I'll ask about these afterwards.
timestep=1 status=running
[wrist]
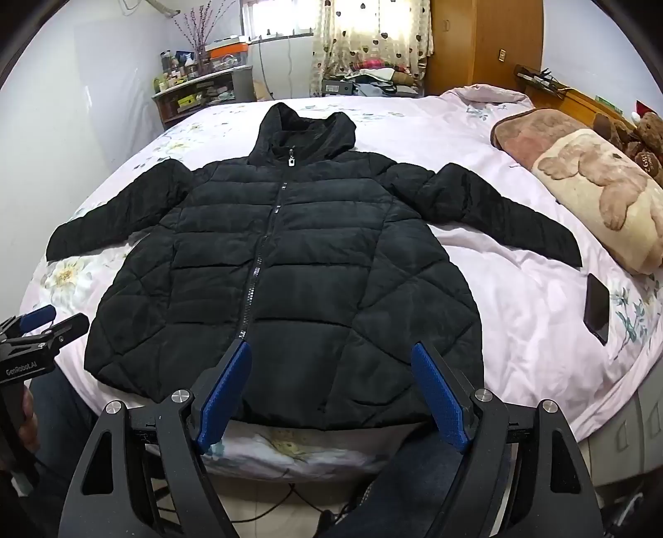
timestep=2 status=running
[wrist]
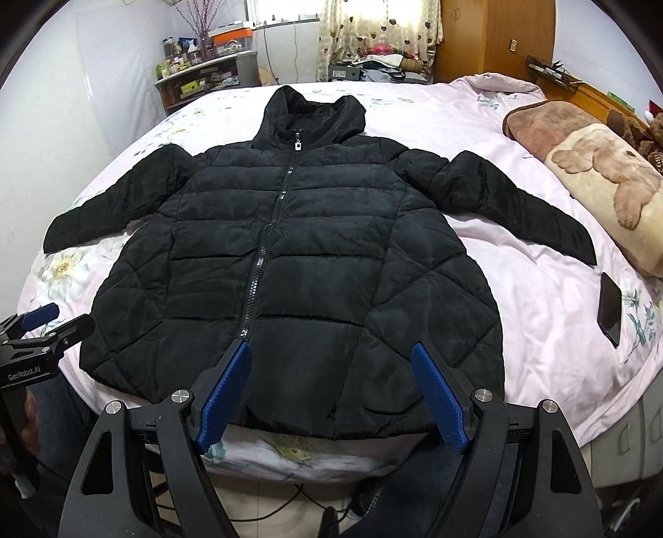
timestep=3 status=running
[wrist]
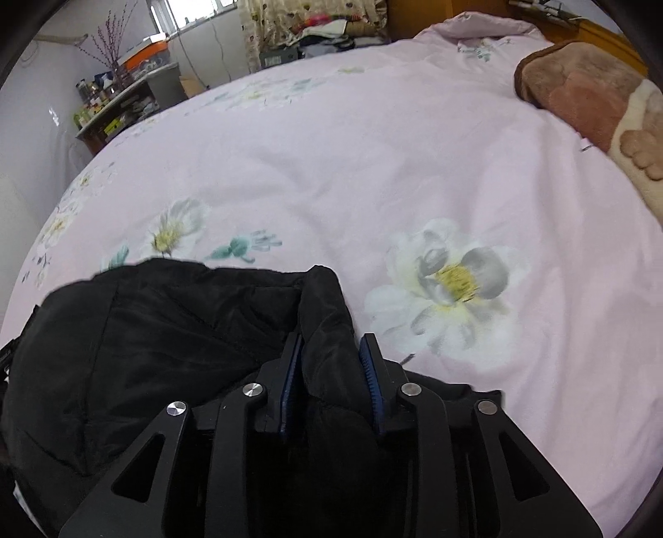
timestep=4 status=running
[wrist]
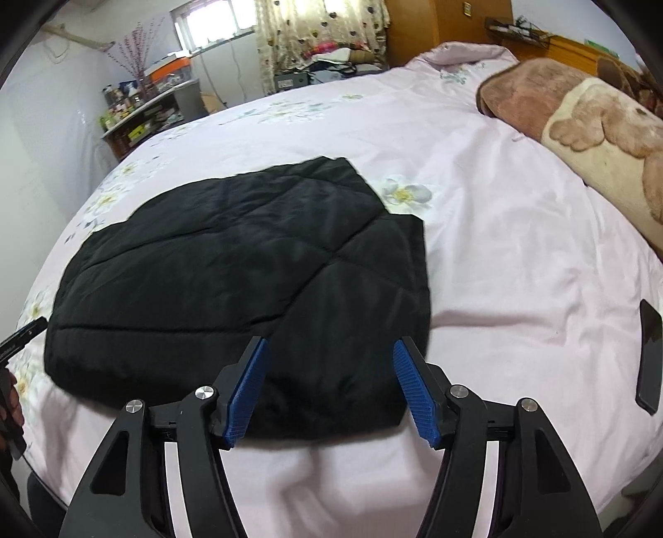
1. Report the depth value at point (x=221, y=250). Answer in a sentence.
Point (x=221, y=250) appears at a camera distance of 16.8 cm.
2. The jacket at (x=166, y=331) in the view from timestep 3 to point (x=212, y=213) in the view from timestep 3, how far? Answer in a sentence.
The segment joining the jacket at (x=166, y=331) in the view from timestep 3 and point (x=212, y=213) in the view from timestep 3 has a length of 15.3 cm.
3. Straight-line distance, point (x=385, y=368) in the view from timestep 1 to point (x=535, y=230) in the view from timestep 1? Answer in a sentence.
A string stretched from point (x=385, y=368) in the view from timestep 1 to point (x=535, y=230) in the view from timestep 1 would measure 42.1 cm.
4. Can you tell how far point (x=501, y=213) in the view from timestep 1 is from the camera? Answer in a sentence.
The camera is separated from point (x=501, y=213) in the view from timestep 1 by 38.4 cm.
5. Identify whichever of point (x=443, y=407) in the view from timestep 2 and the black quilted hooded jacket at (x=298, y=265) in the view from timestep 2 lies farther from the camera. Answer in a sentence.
Of point (x=443, y=407) in the view from timestep 2 and the black quilted hooded jacket at (x=298, y=265) in the view from timestep 2, the one farther from the camera is the black quilted hooded jacket at (x=298, y=265) in the view from timestep 2.
